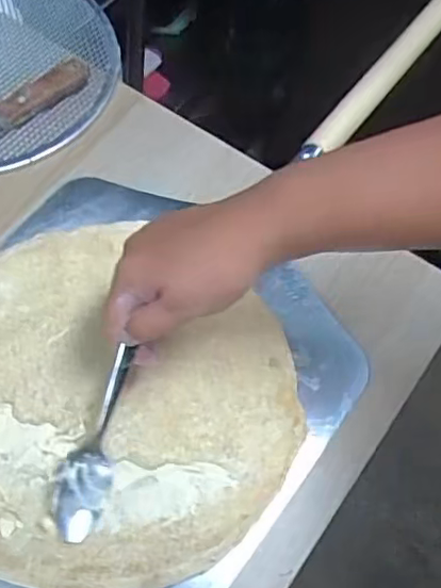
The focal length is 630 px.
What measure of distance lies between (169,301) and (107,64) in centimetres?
35.6

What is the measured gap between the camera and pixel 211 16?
1.434 metres

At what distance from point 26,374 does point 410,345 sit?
30.5 cm

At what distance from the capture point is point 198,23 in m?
1.468

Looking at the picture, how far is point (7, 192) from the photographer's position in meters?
0.549

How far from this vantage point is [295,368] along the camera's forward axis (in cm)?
48.6

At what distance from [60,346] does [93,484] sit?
0.354 ft

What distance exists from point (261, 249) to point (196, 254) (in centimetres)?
3.6

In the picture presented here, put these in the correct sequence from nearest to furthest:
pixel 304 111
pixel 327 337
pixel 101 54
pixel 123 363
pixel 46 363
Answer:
1. pixel 123 363
2. pixel 46 363
3. pixel 327 337
4. pixel 101 54
5. pixel 304 111

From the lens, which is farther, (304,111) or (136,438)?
(304,111)

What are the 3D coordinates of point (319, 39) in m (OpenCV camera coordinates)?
(0.200, -0.519, 1.432)

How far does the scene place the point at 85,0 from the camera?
2.244 ft

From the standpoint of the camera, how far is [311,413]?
46.6cm

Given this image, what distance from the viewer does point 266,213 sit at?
0.363m

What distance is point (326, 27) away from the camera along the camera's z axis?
1.406 metres

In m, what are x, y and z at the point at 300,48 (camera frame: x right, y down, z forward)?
(0.163, -0.504, 1.432)

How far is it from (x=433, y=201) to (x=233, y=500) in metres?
0.227

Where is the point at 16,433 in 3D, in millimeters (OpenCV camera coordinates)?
(-143, 97, 424)

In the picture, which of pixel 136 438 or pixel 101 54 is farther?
pixel 101 54

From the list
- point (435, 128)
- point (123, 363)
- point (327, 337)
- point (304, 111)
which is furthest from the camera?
point (304, 111)

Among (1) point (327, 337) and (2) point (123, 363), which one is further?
(1) point (327, 337)

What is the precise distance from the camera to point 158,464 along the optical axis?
1.401 feet

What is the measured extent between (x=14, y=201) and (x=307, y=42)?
1.056 metres
